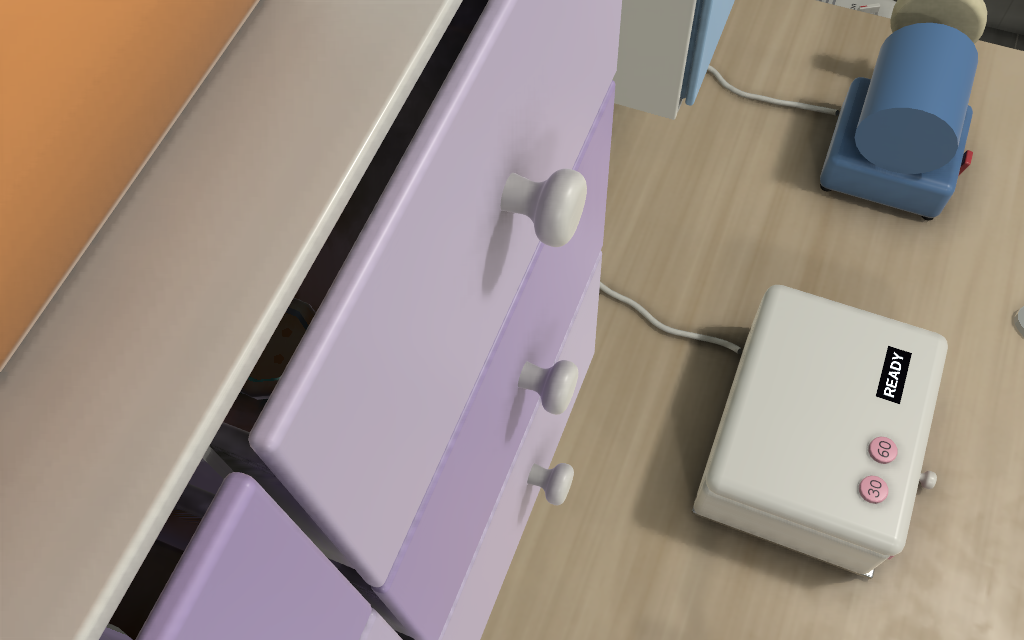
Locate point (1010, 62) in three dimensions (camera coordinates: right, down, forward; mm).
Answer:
(561, -290, 1064)

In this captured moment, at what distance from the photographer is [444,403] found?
0.176m

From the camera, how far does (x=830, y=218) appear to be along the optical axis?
0.980 m

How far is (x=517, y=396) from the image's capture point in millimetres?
245

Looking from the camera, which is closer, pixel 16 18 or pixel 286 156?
pixel 16 18

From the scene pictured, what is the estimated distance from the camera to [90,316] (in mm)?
111

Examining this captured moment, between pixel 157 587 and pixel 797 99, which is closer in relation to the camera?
pixel 157 587

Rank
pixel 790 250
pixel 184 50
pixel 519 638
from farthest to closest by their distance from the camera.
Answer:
pixel 790 250 → pixel 519 638 → pixel 184 50

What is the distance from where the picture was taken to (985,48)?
3.527 feet

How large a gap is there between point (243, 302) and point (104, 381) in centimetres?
1.8

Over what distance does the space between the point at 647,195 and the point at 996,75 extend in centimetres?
42.5

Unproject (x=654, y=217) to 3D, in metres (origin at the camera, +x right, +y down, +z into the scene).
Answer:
(0.149, -0.107, 0.990)

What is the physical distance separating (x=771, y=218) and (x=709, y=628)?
423 millimetres

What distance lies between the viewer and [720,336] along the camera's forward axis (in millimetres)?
924

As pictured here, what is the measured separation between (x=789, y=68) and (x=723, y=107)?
96 millimetres

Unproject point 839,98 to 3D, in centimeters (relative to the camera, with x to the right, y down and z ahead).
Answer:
(36.4, -24.6, 105.1)

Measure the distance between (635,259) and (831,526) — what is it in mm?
342

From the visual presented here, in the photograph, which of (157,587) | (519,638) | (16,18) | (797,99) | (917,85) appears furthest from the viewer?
(797,99)

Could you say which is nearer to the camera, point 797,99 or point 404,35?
point 404,35

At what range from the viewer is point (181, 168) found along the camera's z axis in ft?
0.395

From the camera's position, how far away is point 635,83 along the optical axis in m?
0.422

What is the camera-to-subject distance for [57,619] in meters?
0.095

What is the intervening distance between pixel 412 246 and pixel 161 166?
3.4 cm
